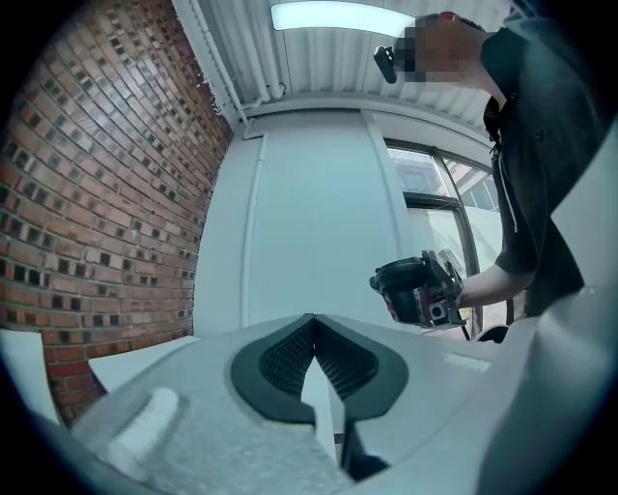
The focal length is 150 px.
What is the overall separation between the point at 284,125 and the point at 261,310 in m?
1.593

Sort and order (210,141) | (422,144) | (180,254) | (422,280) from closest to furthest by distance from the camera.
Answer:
(422,280)
(180,254)
(210,141)
(422,144)

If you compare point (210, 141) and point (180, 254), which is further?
point (210, 141)

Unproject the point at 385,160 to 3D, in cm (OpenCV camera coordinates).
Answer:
(58.2, -66.1, 98.3)

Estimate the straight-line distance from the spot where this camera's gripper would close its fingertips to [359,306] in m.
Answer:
0.723

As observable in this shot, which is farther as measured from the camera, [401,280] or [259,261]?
[259,261]

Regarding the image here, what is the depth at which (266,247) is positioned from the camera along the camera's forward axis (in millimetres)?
846

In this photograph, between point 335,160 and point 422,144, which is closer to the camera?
point 335,160

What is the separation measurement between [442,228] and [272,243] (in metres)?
1.511

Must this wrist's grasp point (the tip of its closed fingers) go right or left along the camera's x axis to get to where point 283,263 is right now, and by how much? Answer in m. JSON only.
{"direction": "left", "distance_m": 0.168}

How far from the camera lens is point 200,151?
794 millimetres

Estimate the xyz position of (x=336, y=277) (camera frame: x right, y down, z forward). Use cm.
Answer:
(13.6, 18.1, 77.9)

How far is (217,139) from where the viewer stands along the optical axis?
3.146 ft

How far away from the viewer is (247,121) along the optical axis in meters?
1.139

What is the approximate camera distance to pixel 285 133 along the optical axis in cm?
112.9

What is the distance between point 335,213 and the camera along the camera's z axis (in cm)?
88.3

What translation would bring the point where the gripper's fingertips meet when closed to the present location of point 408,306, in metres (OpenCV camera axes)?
(0.177, 0.065, 0.125)

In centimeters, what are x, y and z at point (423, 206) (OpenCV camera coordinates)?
(107.3, -37.0, 117.7)

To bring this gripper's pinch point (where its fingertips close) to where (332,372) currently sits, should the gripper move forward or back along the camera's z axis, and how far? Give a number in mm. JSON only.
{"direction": "back", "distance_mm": 30}

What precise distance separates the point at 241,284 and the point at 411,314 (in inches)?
32.31

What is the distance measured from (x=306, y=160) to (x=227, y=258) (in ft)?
2.948

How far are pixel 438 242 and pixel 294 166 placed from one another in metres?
1.405

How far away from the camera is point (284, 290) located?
30.52 inches

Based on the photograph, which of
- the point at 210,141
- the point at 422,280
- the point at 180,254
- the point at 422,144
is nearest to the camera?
the point at 422,280

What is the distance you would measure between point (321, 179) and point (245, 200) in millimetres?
545

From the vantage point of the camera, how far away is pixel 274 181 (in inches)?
38.35

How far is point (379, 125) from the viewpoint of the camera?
128.3 cm
